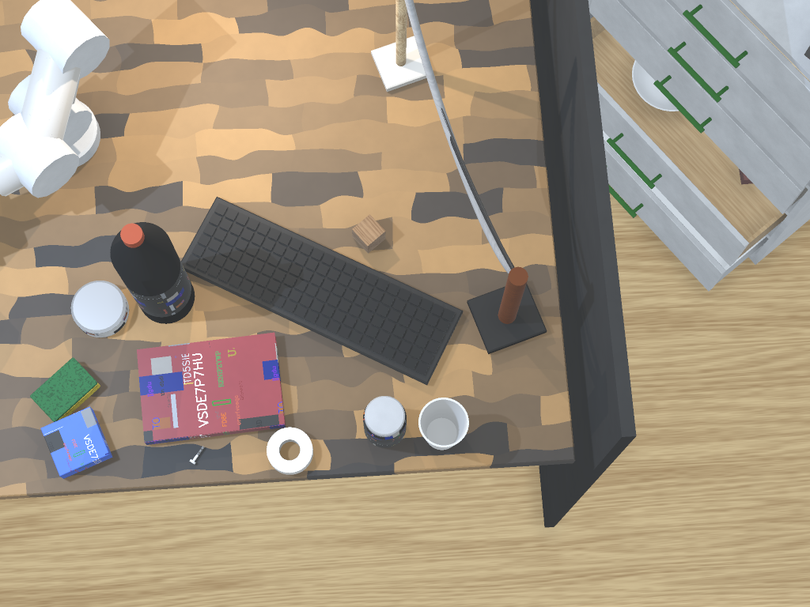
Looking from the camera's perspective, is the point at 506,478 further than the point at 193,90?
Yes

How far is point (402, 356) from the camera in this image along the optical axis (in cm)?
218.7

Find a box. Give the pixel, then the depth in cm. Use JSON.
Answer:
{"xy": [76, 442], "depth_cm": 213.6}

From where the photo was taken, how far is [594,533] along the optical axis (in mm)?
2923

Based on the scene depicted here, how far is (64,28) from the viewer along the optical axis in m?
2.023

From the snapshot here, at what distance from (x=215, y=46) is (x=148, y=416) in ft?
2.076

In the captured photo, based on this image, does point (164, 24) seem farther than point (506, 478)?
No

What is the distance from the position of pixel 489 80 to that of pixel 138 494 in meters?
1.195

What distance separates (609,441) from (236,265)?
0.643 metres

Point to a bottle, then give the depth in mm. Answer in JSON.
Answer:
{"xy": [153, 272], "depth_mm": 1986}

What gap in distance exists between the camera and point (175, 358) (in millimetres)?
2179

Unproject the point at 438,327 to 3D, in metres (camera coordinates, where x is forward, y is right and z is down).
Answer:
(2.200, 0.052, 0.037)

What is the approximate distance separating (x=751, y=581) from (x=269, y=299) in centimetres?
128.3

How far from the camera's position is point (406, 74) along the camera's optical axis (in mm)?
2318

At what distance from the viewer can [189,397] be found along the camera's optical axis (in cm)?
216.2

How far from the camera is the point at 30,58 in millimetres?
2337

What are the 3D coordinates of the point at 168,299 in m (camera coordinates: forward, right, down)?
(2.107, -0.351, -0.005)

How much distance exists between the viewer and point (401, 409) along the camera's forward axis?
2.084m

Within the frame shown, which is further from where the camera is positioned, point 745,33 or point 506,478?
point 506,478
